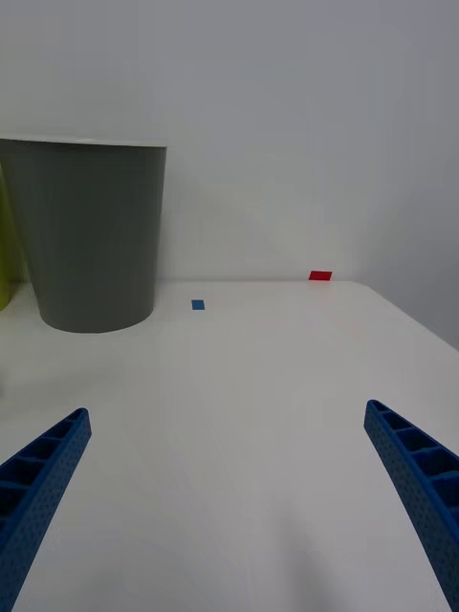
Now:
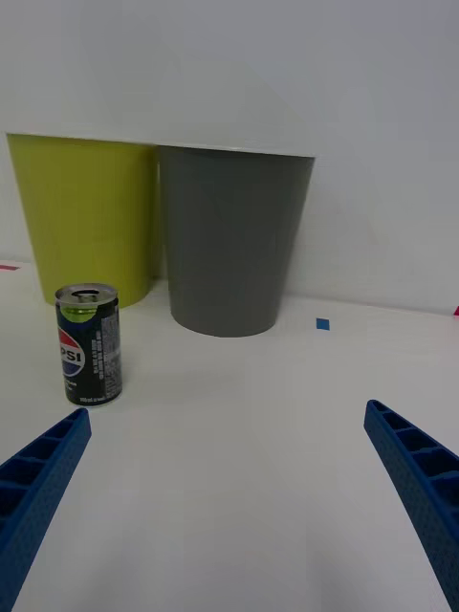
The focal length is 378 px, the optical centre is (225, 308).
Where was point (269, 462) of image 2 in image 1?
[162, 442]
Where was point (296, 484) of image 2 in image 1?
[190, 455]
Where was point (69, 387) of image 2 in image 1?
out of view
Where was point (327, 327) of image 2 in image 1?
[202, 307]
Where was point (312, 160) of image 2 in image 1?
[164, 149]
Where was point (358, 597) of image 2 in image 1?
[252, 532]
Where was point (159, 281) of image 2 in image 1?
[22, 286]
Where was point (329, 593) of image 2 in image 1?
[229, 537]
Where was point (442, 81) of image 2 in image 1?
[270, 75]
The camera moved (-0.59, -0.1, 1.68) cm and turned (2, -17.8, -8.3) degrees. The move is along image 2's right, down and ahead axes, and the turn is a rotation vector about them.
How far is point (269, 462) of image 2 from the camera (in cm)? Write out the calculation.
In image 1: (162, 442)
Lens distortion: small
Corrected for the turn = (162, 442) rotated by (-2, 17.8, 8.3) degrees = (260, 453)
Parallax in x = 260 - 269 = -9 px, too small to triangulate
Depth: about 29.8 cm
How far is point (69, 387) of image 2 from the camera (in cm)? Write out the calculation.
In image 1: out of view, so can't triangulate
Depth: about 33.7 cm
